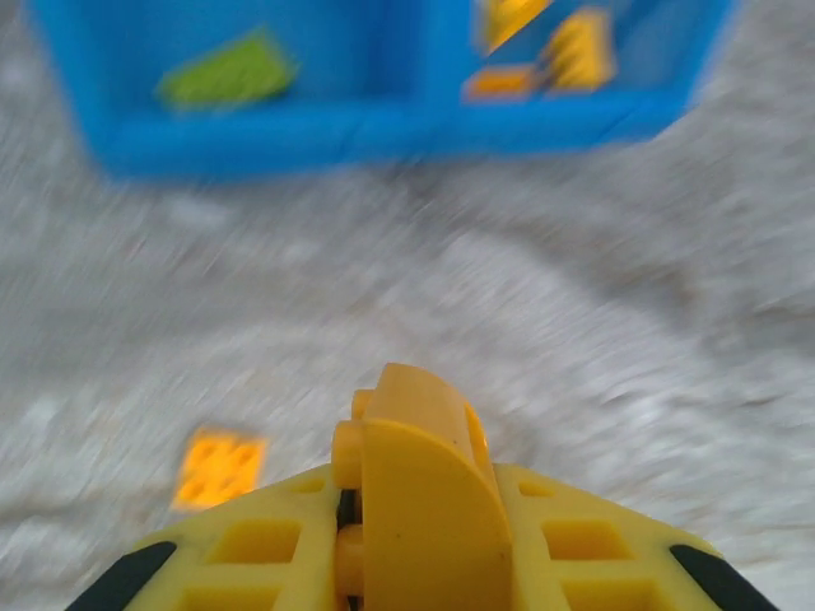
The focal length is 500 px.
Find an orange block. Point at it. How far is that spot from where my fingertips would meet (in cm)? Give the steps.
Where the fingertips would meet: at (420, 494), depth ≈ 9.3 cm
Orange block: at (222, 463), depth ≈ 22.0 cm
Ahead = object depth - fingertip depth = 22.0 - 9.3 = 12.7 cm
Right of the fingertips ≈ -8.6 cm
Down from the fingertips ≈ 3.5 cm
Distance = √(ahead² + right² + down²) = √(12.7² + (-8.6)² + 3.5²) = 15.7 cm
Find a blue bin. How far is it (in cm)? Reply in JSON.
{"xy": [386, 64], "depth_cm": 26.4}
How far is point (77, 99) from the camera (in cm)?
18.4
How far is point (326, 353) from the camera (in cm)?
25.3
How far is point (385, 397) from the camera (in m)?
0.07
